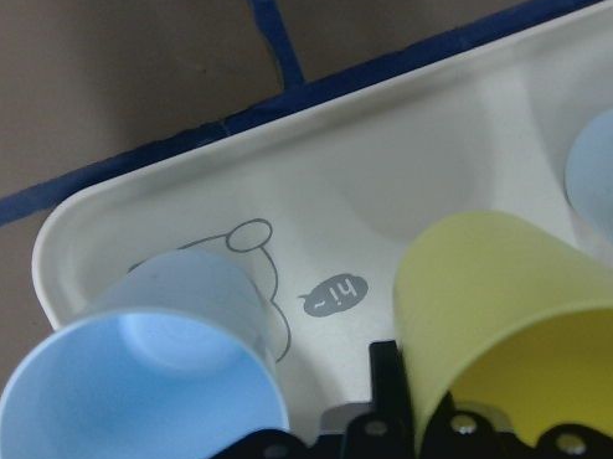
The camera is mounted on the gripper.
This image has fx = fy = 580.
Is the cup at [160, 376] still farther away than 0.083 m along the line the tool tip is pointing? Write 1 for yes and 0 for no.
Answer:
0
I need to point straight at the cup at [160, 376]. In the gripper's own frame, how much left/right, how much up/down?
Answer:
Left: 9.1 cm, down: 3.1 cm.
